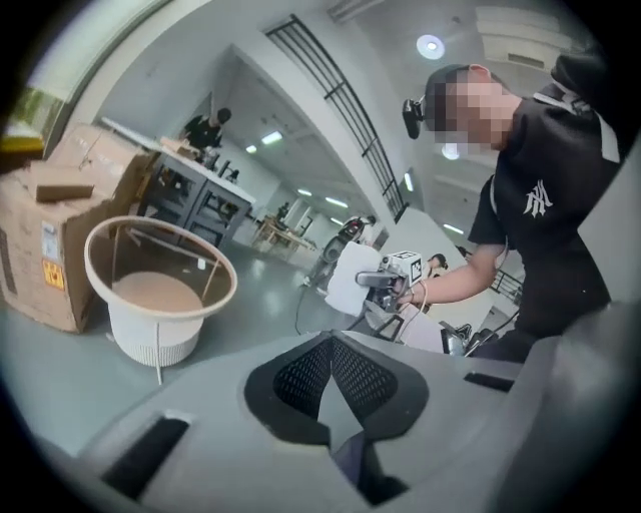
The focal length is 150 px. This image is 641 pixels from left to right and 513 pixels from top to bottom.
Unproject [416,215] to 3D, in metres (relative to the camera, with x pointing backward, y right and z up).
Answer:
(-4.907, 3.296, 1.436)

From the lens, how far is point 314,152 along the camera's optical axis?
3486mm

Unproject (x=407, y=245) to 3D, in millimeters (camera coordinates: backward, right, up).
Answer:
(-4648, 2714, 307)

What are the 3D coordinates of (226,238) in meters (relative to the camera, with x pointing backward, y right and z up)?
(-1.156, -0.855, 0.140)

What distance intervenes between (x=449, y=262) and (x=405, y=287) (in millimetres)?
4954

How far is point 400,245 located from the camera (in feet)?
15.674

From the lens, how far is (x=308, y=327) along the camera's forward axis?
144.7 cm

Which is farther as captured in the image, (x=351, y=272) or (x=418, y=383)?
(x=351, y=272)

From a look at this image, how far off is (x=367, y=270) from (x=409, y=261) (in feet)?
0.380

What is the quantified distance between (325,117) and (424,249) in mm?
4492

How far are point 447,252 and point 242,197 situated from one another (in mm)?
5280

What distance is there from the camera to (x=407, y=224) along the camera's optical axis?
494.5 cm

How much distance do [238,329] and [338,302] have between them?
95.3 centimetres

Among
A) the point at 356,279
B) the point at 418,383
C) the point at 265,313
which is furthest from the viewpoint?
the point at 265,313

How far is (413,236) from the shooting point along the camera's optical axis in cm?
466.6

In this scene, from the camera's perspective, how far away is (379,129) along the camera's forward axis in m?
3.037

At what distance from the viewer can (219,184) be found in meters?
0.922

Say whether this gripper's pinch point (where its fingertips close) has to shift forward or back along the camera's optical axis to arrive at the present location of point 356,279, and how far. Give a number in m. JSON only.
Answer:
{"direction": "forward", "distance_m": 0.194}

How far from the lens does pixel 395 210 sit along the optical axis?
16.928ft

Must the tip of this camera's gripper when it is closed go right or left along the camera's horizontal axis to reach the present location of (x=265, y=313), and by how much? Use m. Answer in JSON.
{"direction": "left", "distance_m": 0.554}

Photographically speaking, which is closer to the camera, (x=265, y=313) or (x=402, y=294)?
(x=402, y=294)

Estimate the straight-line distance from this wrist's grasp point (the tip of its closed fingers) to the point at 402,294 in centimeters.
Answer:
28.9

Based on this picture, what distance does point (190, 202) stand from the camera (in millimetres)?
862

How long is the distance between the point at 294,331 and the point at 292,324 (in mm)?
102

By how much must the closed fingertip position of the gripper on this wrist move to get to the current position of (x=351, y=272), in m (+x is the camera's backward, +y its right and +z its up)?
(-0.199, 0.045, 0.018)

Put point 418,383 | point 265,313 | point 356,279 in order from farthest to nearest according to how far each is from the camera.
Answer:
1. point 265,313
2. point 356,279
3. point 418,383
